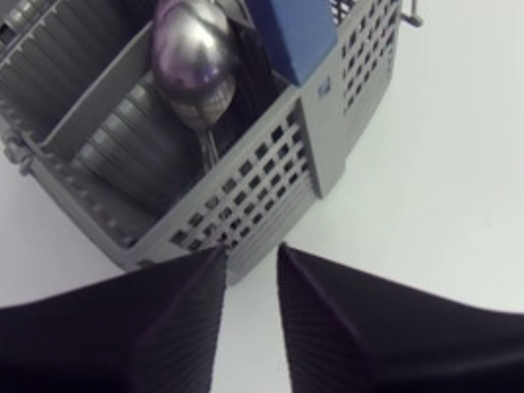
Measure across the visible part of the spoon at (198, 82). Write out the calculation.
Actual size ≈ 2.5 cm
Edges: (157, 82), (234, 82)
Size in the image = 234 - 157 = 77 px
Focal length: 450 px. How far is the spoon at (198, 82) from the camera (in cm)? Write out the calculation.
Depth = focal length · actual size / size in the image = 450 · 2.5 / 77 = 14.6 cm
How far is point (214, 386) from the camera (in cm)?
19.8
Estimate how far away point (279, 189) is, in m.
0.158
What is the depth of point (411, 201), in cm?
21.6
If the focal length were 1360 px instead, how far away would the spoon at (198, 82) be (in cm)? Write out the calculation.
Depth = focal length · actual size / size in the image = 1360 · 2.5 / 77 = 44.2 cm
